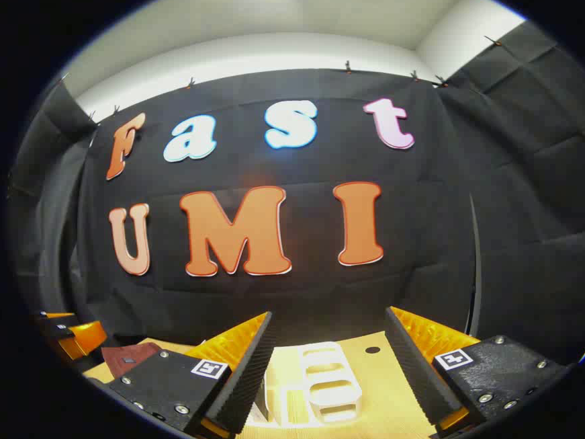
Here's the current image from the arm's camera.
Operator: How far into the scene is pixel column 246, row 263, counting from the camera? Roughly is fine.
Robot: 0.68m
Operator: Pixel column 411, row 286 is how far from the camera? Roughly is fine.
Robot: 0.74m
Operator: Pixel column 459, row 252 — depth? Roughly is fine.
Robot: 0.72m
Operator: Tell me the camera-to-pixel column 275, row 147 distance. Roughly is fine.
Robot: 0.71m
